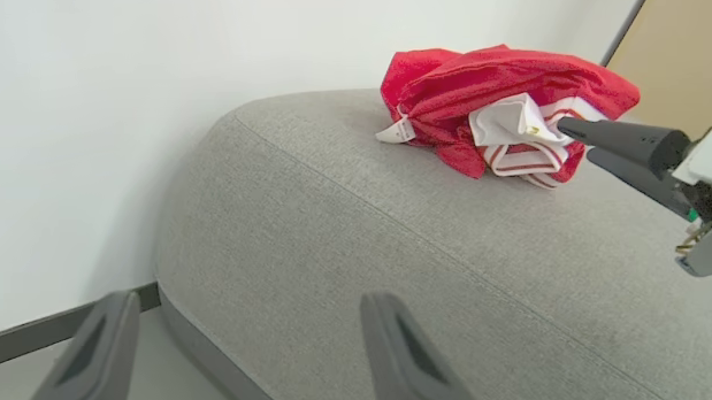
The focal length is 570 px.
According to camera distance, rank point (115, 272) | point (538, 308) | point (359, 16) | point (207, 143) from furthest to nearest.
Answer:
point (359, 16)
point (115, 272)
point (207, 143)
point (538, 308)

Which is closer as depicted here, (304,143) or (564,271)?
(564,271)

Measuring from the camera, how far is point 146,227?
0.646 m

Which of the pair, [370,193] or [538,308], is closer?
[538,308]

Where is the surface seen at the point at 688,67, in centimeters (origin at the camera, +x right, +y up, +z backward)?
(87.6, 35.2, -166.8)

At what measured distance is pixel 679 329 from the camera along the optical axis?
42.7 centimetres

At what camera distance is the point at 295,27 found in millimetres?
661

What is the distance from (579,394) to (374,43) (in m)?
0.545

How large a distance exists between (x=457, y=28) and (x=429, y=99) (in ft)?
1.624

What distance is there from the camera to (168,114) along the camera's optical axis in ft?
1.892

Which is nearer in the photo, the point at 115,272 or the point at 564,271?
the point at 564,271

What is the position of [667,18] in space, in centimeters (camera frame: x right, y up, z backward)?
(81.0, 47.4, -164.3)

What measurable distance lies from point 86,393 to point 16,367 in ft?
2.035

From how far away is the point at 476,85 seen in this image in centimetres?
48.5

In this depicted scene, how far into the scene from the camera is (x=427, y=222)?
1.510ft

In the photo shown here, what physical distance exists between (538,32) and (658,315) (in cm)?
92.1

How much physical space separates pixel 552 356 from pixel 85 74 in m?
0.435

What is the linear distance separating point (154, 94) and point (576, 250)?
40.3 centimetres

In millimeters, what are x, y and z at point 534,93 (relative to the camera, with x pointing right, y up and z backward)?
(136, 82, -473)

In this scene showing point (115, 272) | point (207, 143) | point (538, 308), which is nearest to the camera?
point (538, 308)

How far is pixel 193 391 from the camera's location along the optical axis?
25.44 inches

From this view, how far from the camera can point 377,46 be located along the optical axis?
812 mm

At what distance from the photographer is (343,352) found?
1.560 feet
